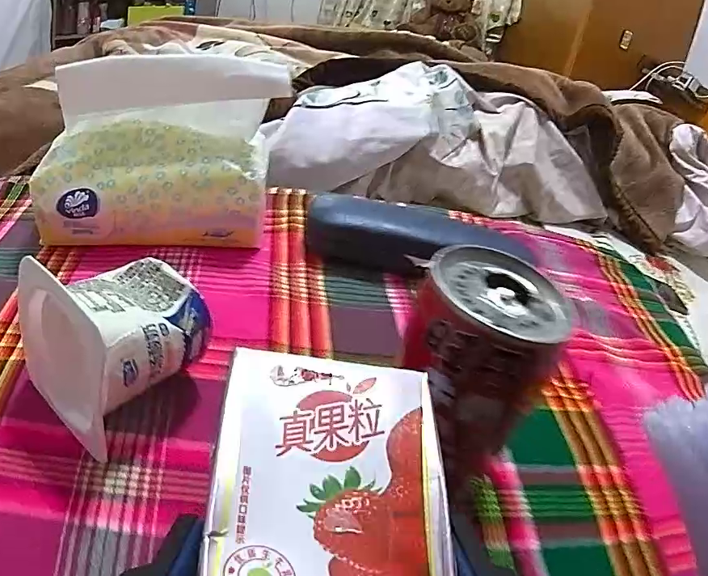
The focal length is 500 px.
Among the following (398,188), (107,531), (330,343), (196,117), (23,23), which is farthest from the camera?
(23,23)

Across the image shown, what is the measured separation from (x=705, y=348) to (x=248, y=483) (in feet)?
2.426

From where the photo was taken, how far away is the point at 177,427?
17.4cm

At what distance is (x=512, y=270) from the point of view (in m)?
0.157

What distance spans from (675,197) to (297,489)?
1.026 metres

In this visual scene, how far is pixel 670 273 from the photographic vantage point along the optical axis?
77.0 cm

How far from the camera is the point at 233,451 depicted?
98mm

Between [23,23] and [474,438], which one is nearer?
[474,438]

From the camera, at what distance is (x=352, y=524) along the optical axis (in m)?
0.091

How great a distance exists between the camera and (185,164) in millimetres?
255

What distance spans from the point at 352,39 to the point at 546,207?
2.760 ft

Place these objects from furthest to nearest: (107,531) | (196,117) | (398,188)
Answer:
(398,188) → (196,117) → (107,531)

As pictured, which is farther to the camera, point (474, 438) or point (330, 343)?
point (330, 343)

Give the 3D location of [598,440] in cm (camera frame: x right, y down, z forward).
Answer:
(12.3, 6.9, 21.9)

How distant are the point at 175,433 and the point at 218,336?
0.190 feet

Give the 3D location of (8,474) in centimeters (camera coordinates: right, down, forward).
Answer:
(-12.3, 6.0, 13.7)

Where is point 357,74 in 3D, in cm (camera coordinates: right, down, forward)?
(1.0, -32.5, 70.8)

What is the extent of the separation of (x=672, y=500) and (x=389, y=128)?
459 millimetres

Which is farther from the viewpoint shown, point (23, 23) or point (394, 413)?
point (23, 23)

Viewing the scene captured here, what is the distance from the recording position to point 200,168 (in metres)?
0.255

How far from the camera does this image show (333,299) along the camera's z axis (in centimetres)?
26.2

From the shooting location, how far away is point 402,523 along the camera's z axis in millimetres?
93

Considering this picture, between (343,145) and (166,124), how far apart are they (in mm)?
269
